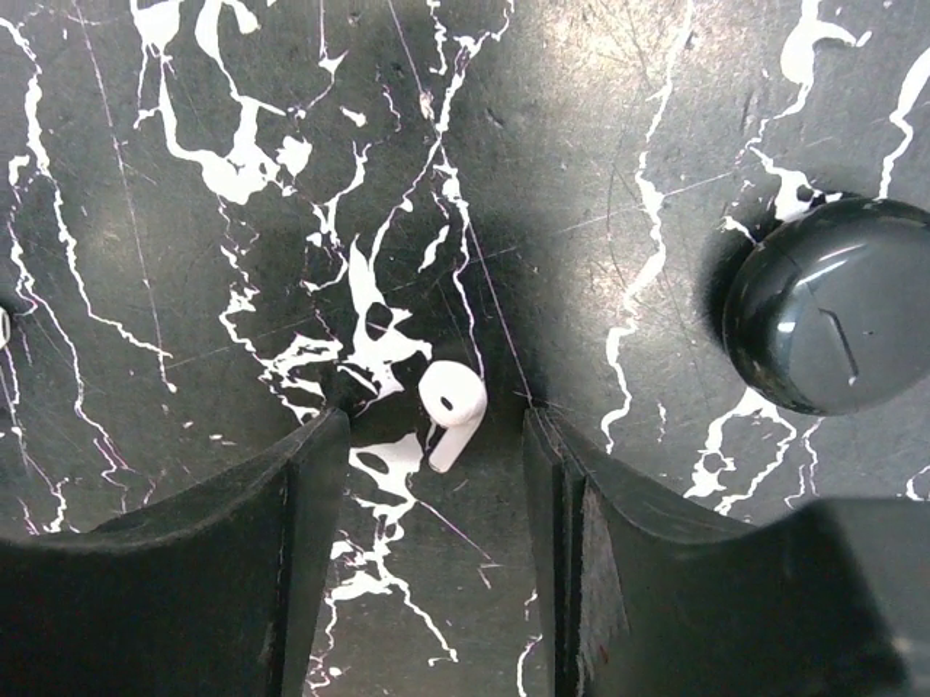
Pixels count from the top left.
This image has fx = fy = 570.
### Is the round knob at (830, 305) located at the right of the gripper, in this picture?
yep

### At what distance from the camera does the round knob at (830, 305) appear? (Unit: inches) Just the number.
4.5

